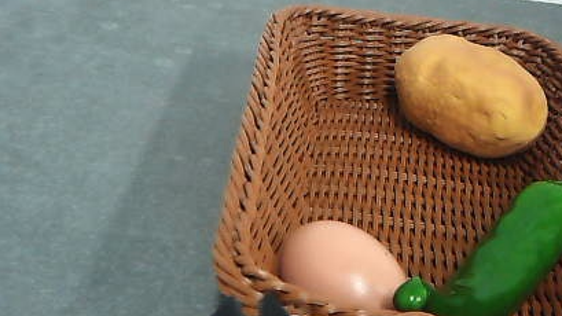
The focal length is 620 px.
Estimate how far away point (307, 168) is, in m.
0.357
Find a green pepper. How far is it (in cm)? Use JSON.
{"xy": [509, 253], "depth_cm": 26.8}
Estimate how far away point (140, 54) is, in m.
0.491
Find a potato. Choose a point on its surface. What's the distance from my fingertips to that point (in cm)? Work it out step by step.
Where the fingertips would meet: pixel (255, 314), depth ≈ 12.3 cm
Potato: pixel (473, 94), depth ≈ 35.0 cm
Ahead = object depth - fingertip depth = 35.0 - 12.3 = 22.7 cm
Right of the fingertips ≈ 12.3 cm
Down from the fingertips ≈ -6.9 cm
Distance = √(ahead² + right² + down²) = √(22.7² + 12.3² + (-6.9)²) = 26.7 cm
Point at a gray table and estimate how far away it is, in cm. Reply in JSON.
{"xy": [8, 179], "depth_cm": 34.2}
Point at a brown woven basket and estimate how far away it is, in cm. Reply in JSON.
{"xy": [254, 150], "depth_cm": 27.1}
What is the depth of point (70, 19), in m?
0.539
